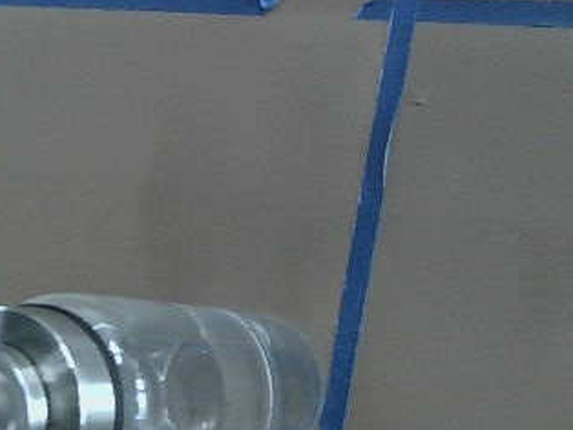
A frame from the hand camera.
The Euclidean distance from the surface at (289, 40) to the bottle at (123, 418) measures 8.1 in.
Checking the surface at (289, 40) against the surface at (75, 410), the one with less depth is the surface at (75, 410).
The picture puts the bottle at (123, 418) at a depth of 8.0 in.
From where the picture was taken, the surface at (429, 297) is about 13.0 in away.
Taking depth into account, the surface at (214, 101) and the surface at (75, 410) are 8.1 in apart.
From the lens, the surface at (229, 84) is about 14.5 in away.
